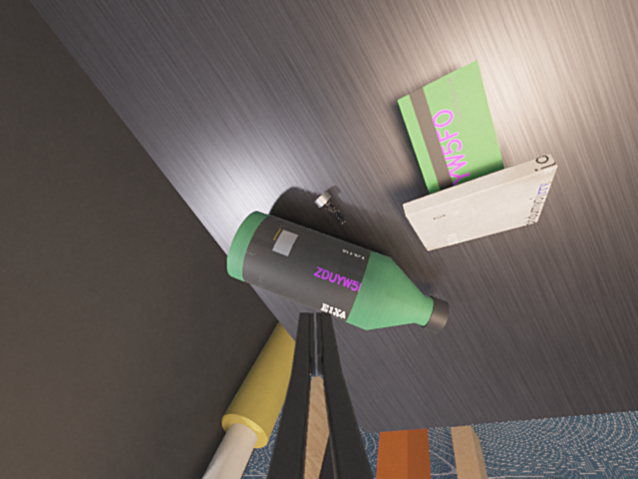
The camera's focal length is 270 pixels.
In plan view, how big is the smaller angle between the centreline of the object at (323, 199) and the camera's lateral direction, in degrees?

44

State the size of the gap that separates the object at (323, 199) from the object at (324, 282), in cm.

1.4

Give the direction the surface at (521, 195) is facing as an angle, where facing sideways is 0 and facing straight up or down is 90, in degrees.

47

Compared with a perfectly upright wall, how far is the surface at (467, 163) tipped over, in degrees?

90

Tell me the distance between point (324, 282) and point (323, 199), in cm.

7.6

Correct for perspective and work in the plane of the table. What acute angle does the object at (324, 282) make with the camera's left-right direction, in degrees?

14

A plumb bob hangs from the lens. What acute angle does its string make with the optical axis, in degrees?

31

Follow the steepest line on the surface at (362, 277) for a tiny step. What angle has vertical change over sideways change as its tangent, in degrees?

48

